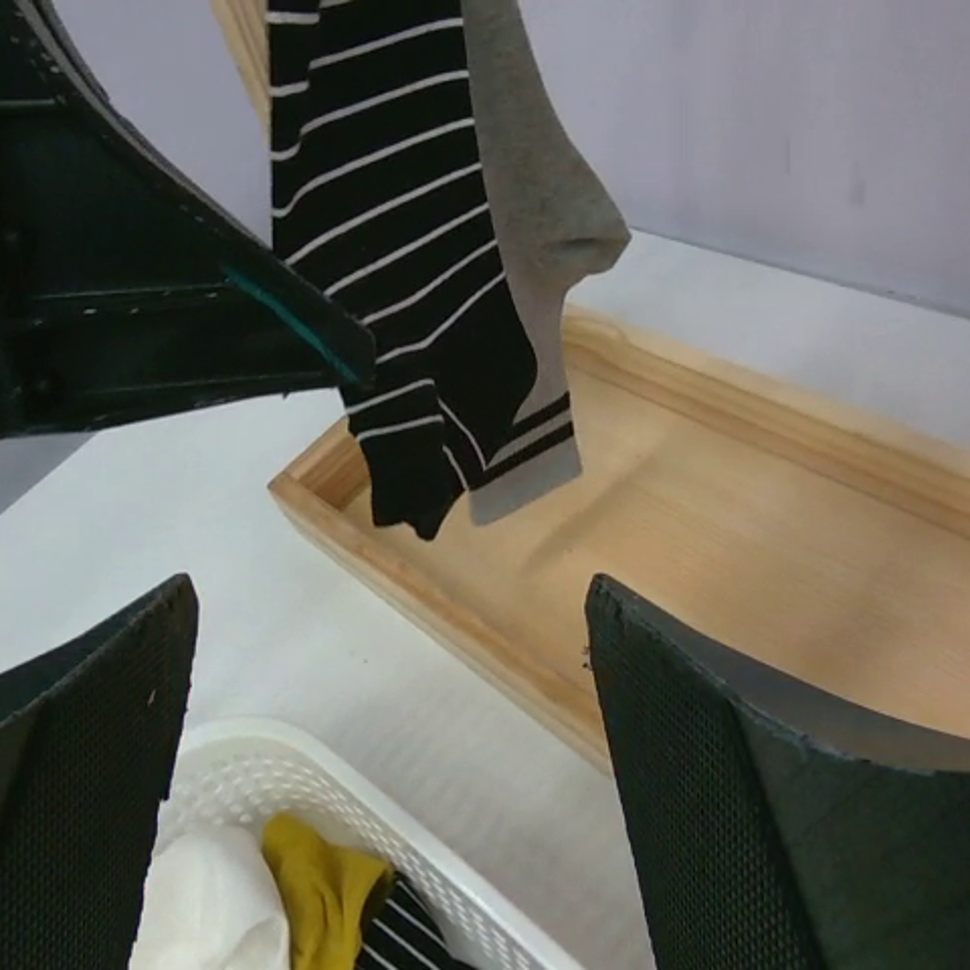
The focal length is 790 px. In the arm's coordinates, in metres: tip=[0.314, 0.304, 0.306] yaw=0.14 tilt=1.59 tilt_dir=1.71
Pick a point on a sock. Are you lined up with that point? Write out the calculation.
Sock: at (382, 213)
Going straight down, the gripper lands at: (568, 940)
Error right in the image ≈ 0.005 m, ignoring height (the point only appears left of the landing spot because of the viewpoint)
Error up in the image ≈ 0.096 m
Image right, in the arm's axes = (cos(yaw), sin(yaw)) = (cos(0.14), sin(0.14)) = (0.990, 0.140)
Image up, in the arm's axes = (-sin(yaw), cos(yaw)) = (-0.140, 0.990)
Move = error right × image right + error up × image up = 0.005 × (0.990, 0.140) + 0.096 × (-0.140, 0.990) = (-0.008, 0.096) m
Target = tip + move = (0.314, 0.304) + (-0.008, 0.096) = (0.306, 0.400) m
Length of the move = √((-0.008)² + 0.096²) = 0.096 m
Lined up (within 0.02 m)? 0.096 ≥ 0.02, so no
